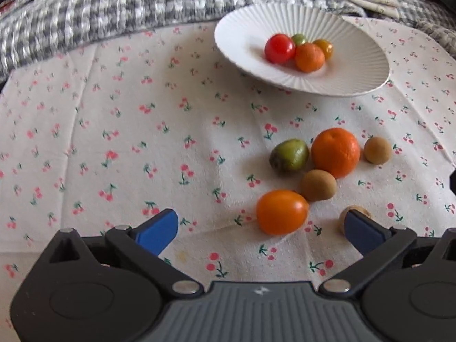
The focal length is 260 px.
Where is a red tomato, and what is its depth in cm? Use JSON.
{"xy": [280, 46], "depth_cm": 27.7}
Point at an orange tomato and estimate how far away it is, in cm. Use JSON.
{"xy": [282, 211], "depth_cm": 17.1}
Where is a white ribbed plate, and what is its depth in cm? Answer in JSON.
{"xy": [357, 69], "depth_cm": 28.9}
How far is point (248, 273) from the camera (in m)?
0.165
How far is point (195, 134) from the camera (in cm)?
23.1
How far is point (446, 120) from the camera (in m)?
0.290
